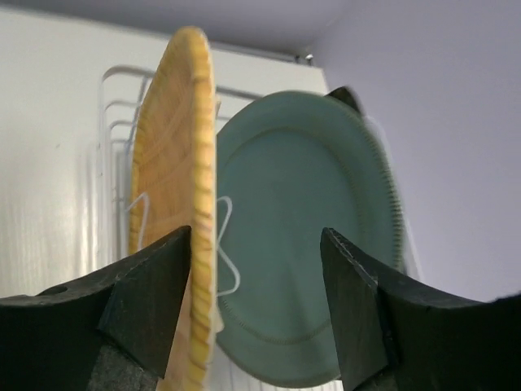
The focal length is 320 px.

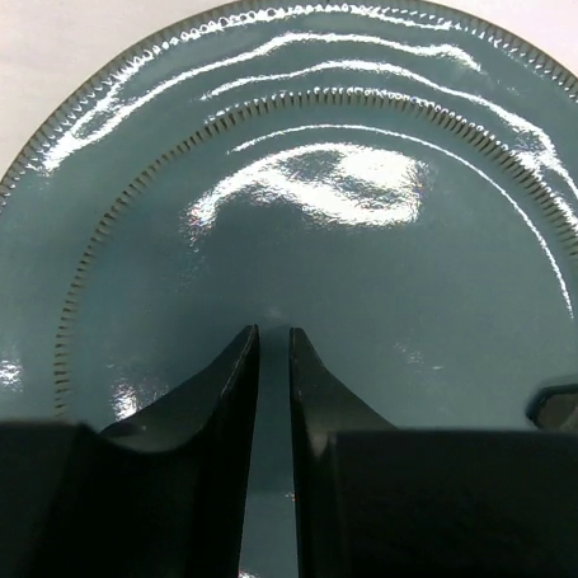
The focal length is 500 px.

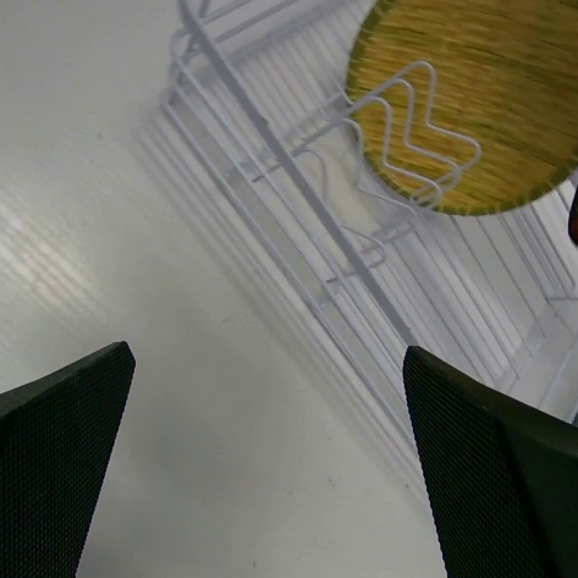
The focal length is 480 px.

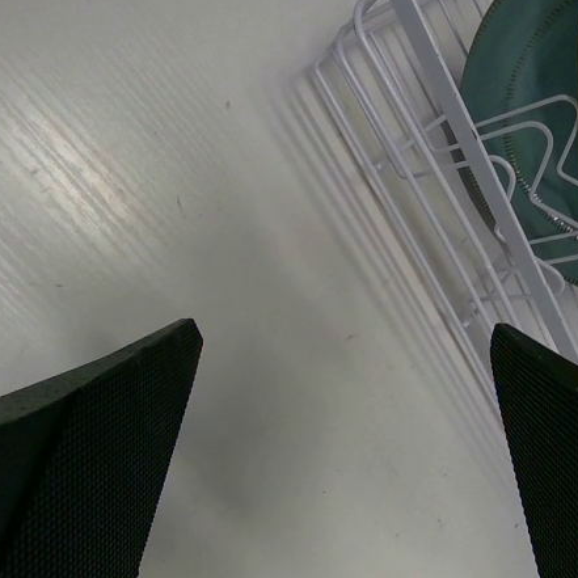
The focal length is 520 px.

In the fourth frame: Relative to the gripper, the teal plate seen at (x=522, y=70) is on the right.
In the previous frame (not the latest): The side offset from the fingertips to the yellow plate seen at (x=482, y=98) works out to 13.9 centimetres to the right.
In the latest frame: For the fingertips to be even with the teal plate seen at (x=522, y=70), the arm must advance 17.8 centimetres.
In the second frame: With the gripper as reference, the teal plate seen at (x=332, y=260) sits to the right.
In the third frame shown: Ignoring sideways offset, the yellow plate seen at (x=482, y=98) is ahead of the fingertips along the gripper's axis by 23.2 centimetres.
